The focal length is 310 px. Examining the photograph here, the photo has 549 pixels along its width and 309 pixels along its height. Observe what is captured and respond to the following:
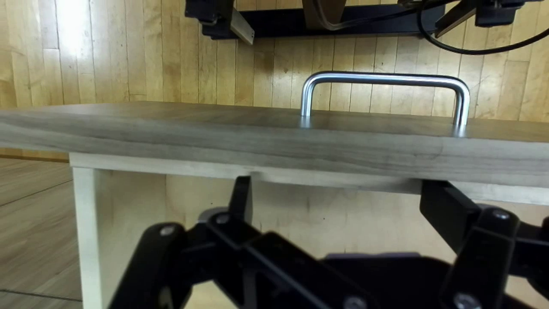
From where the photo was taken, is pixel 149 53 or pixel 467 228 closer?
pixel 467 228

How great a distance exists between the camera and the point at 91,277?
0.684 feet

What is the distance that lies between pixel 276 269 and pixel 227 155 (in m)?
0.07

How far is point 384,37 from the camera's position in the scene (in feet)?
2.94

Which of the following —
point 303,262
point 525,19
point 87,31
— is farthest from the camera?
point 87,31

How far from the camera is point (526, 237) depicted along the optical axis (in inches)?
4.39

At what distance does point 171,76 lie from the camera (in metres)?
0.98

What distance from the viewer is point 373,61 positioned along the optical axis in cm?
90.6

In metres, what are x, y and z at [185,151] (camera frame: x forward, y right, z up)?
(0.142, -0.041, 0.001)

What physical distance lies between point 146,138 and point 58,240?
0.48m

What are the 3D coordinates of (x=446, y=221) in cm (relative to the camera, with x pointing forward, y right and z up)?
(13.7, 7.4, -2.9)

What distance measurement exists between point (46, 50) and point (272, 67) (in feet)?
2.42

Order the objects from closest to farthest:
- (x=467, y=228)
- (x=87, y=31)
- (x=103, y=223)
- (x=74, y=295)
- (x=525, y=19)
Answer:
(x=467, y=228)
(x=103, y=223)
(x=74, y=295)
(x=525, y=19)
(x=87, y=31)

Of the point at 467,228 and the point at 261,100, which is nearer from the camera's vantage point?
the point at 467,228

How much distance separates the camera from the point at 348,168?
0.445ft

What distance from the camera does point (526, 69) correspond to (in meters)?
0.86

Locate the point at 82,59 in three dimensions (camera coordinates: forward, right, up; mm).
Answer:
(1008, -619, 303)

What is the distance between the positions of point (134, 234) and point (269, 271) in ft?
0.64

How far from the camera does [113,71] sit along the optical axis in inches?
39.48

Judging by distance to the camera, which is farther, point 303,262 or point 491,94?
point 491,94

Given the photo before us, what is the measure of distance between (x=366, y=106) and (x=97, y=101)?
0.86 m

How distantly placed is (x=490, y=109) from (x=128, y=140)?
1.01 meters

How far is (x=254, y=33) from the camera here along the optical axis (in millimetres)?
846
